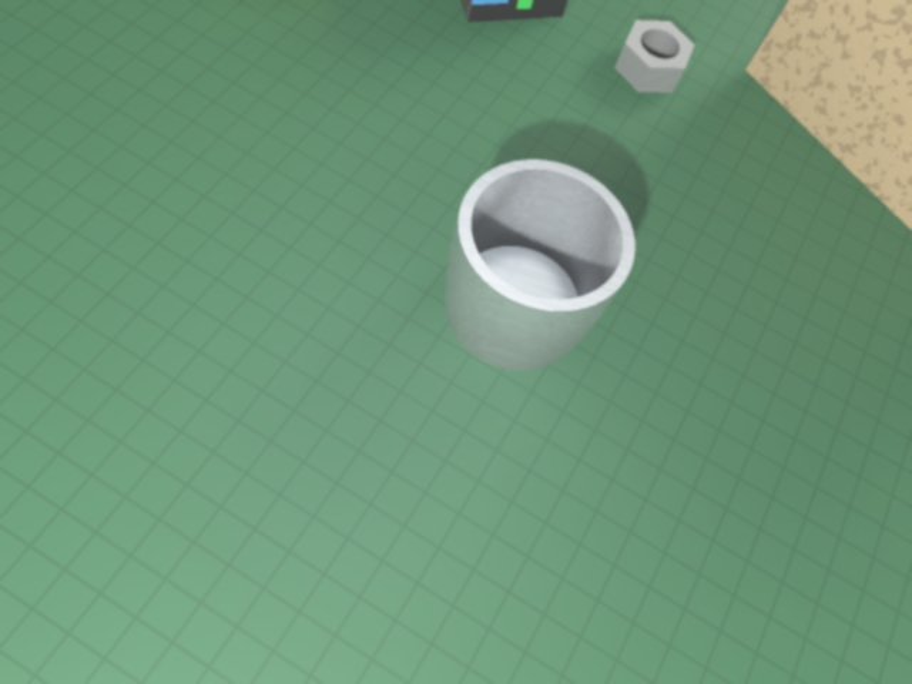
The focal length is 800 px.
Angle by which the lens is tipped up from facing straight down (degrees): 28
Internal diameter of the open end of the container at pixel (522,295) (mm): 45
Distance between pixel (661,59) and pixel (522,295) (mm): 152
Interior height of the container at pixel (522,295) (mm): 40
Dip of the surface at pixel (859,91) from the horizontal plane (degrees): 90
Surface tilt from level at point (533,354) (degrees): 86
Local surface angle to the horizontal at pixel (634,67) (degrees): 90
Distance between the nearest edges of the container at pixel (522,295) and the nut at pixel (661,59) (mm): 92
